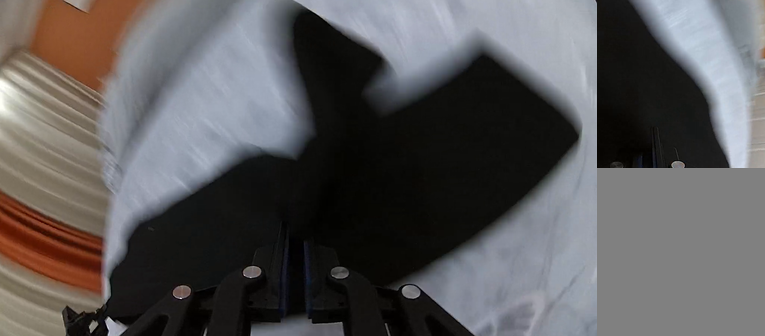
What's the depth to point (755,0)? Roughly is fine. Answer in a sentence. Point (755,0) sits about 79 cm away.
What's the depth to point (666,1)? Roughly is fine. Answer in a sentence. Point (666,1) sits about 33 cm away.
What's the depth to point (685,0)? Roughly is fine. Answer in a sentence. Point (685,0) sits about 43 cm away.
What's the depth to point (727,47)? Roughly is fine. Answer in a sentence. Point (727,47) sits about 85 cm away.
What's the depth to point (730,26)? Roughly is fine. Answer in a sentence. Point (730,26) sits about 90 cm away.
